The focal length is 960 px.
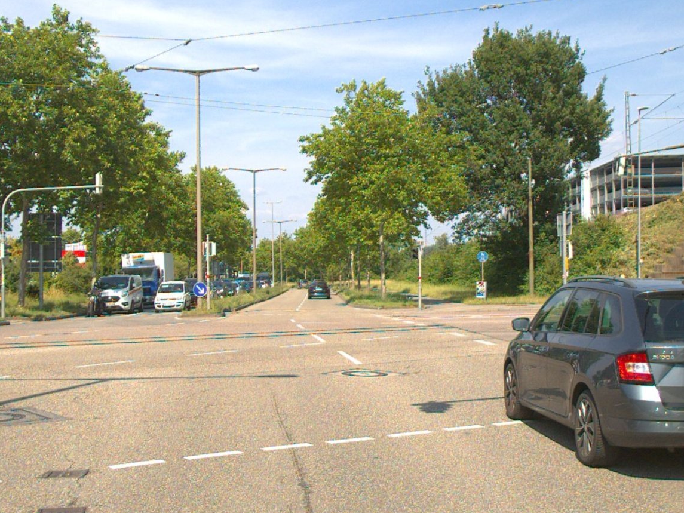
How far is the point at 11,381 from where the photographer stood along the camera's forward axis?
1358cm

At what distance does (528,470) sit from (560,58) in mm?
57350

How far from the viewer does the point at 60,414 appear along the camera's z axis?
409 inches

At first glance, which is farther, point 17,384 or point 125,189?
point 125,189

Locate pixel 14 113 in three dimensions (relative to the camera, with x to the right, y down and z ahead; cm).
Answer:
(-1421, -589, 4170)

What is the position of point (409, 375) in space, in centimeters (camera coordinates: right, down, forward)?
(100, 169, 1439)

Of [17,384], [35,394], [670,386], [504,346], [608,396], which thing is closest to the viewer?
[670,386]

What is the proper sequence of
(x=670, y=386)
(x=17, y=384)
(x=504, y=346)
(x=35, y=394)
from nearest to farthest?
(x=670, y=386) < (x=35, y=394) < (x=17, y=384) < (x=504, y=346)

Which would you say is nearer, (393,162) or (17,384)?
(17,384)

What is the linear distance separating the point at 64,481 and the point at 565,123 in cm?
6004

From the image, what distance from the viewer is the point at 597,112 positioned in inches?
2526

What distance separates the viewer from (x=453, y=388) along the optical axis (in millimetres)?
12709

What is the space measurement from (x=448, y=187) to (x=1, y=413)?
151 feet

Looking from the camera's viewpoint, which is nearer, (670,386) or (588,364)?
(670,386)

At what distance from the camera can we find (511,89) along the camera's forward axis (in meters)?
62.2

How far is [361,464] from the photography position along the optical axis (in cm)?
767

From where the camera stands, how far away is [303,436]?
29.7ft

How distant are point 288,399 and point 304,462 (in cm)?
397

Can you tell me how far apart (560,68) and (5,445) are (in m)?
58.1

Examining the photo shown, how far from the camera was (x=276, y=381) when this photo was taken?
529 inches

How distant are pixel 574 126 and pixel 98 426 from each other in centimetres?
5717

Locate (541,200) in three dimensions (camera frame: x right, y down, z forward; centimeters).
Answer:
(1365, -362, 6610)

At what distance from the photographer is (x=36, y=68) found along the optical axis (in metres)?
42.9
